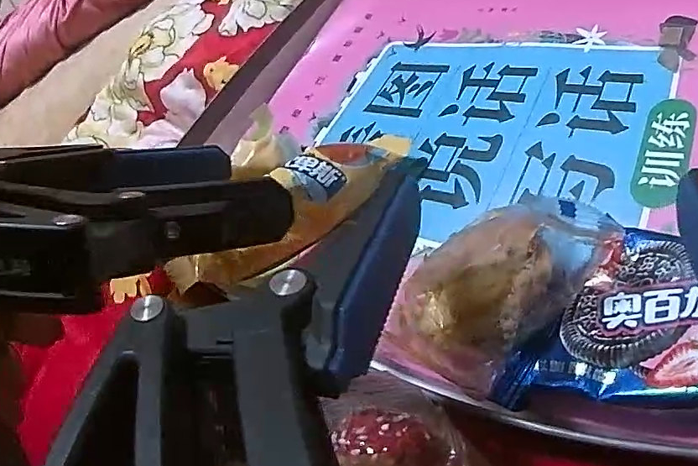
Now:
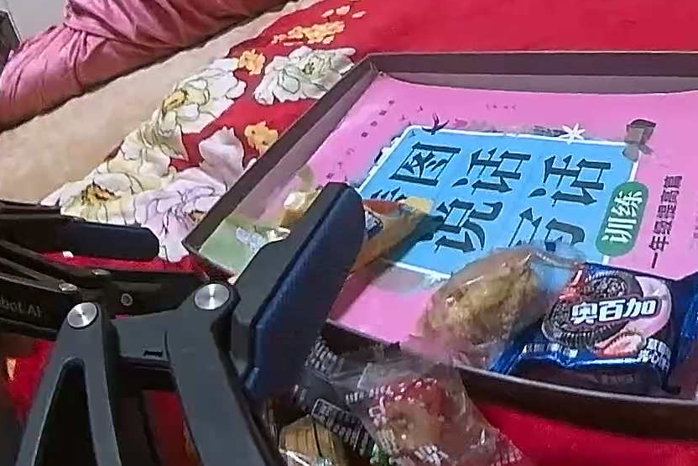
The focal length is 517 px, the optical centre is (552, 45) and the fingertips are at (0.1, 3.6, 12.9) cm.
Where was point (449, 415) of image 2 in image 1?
out of view
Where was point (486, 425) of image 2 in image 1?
out of view
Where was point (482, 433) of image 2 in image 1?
out of view
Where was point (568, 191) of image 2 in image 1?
[589, 116]
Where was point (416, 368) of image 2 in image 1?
[384, 396]
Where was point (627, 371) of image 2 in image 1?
[692, 405]
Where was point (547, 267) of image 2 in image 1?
[564, 237]
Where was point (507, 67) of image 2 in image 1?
out of view
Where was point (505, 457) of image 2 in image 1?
out of view
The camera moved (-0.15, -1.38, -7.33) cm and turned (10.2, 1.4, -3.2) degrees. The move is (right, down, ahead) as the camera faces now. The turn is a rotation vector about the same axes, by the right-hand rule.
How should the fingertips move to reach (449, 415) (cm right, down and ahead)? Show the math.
Same point in image 1: out of view, so can't triangulate
Depth by eye ≈ 14.5 cm
Right of the camera ≈ -3.6 cm
Down from the camera ≈ 13.0 cm
Offset = (right, down, depth) - fingertips = (-3.6, 13.0, 14.5) - (0.1, 3.6, 12.9) = (-3.7, 9.4, 1.6) cm
If I closed now, would that point be between the fingertips? no
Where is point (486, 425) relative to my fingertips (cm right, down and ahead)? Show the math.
Same point in image 1: out of view, so can't triangulate
Depth by eye ≈ 15.1 cm
Right of the camera ≈ -2.4 cm
Down from the camera ≈ 14.0 cm
Offset = (right, down, depth) - fingertips = (-2.4, 14.0, 15.1) - (0.1, 3.6, 12.9) = (-2.5, 10.4, 2.2) cm
If I closed now, would that point be between the fingertips? no
